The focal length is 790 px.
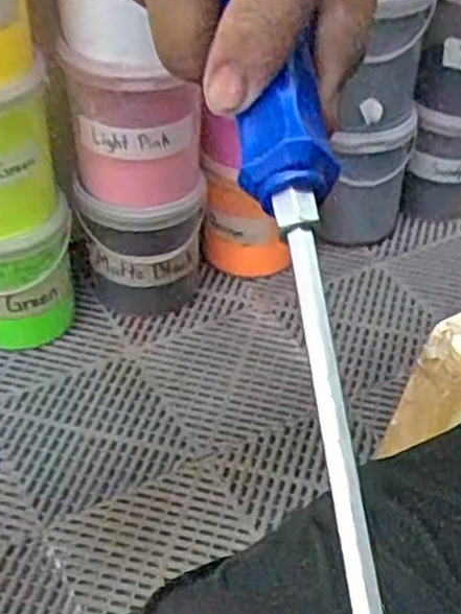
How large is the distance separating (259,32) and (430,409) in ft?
0.892

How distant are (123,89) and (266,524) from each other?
487 millimetres

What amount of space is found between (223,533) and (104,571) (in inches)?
5.18

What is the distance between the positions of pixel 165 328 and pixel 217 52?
0.860 m

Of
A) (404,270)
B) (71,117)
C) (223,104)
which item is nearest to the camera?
(223,104)

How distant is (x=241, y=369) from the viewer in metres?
0.999

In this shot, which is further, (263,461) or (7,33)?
(263,461)

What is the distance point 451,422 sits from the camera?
1.350 feet

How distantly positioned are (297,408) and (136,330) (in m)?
0.244

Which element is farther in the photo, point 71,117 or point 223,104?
point 71,117

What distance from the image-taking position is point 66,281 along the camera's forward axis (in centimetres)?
99.2

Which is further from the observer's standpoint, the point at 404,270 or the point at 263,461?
the point at 404,270

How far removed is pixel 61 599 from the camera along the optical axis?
0.765 meters

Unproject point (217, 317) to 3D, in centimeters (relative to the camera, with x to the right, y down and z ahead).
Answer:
(-1.6, 1.8, 106.8)

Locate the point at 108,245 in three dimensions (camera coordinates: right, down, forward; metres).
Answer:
(-0.148, -0.070, 0.989)

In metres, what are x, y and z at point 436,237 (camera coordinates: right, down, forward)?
(0.314, -0.102, 1.216)

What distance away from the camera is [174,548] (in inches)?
31.79

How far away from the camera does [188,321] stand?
3.505 feet

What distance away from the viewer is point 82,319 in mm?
1043

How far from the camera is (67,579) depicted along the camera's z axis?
0.779m

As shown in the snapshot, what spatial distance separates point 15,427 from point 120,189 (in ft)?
1.001

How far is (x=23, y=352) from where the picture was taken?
102.2 cm

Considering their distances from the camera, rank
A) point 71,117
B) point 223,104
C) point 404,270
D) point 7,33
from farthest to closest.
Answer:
point 404,270, point 71,117, point 7,33, point 223,104
